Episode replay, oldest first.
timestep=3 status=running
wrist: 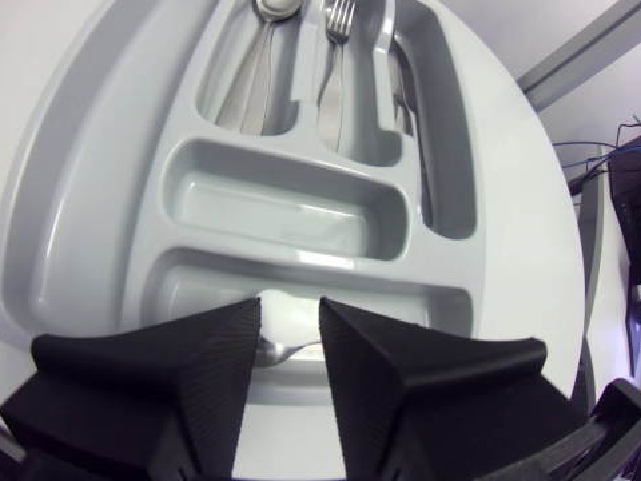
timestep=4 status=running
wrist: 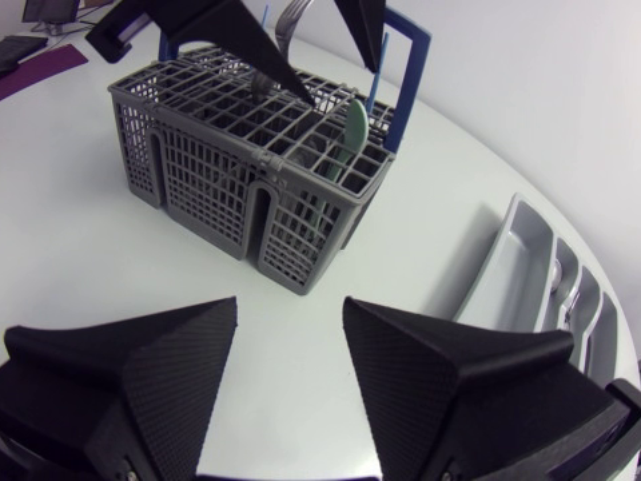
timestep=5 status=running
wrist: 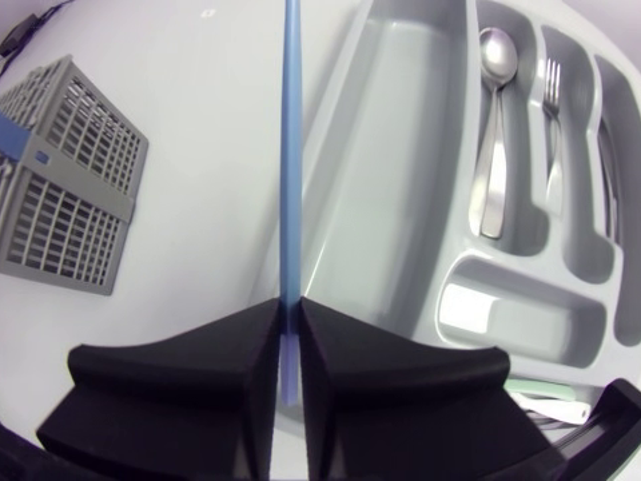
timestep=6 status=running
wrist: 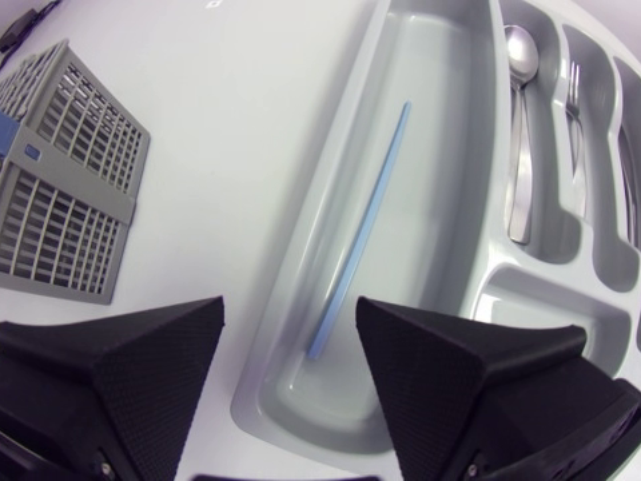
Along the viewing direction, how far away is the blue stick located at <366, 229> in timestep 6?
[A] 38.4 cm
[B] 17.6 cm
[B] 17.6 cm
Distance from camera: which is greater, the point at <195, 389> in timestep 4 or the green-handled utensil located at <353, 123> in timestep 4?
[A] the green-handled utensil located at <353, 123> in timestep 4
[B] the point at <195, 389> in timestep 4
[A] the green-handled utensil located at <353, 123> in timestep 4
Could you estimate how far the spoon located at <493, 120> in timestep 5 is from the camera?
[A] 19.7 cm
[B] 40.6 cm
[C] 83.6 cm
[A] 19.7 cm
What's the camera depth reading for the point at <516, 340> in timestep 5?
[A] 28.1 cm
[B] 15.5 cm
[B] 15.5 cm
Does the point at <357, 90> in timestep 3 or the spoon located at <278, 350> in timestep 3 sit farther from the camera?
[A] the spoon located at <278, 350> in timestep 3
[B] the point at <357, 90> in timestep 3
[B] the point at <357, 90> in timestep 3
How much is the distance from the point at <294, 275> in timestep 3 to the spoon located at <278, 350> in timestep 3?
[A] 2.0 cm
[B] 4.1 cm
[B] 4.1 cm
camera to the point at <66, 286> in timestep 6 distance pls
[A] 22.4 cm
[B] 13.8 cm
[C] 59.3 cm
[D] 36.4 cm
[B] 13.8 cm
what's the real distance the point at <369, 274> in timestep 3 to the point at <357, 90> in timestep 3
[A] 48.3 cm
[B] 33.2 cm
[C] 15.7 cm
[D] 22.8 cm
[C] 15.7 cm
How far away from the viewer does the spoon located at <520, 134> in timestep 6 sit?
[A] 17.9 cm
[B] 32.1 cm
[A] 17.9 cm
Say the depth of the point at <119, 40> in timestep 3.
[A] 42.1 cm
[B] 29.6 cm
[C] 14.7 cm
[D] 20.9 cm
[C] 14.7 cm
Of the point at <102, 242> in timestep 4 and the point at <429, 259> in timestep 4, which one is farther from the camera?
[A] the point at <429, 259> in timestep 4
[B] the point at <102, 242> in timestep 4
[A] the point at <429, 259> in timestep 4
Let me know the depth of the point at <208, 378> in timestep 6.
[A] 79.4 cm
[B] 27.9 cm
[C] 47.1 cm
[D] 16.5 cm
[D] 16.5 cm
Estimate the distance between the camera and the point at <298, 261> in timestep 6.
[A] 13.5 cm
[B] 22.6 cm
[A] 13.5 cm
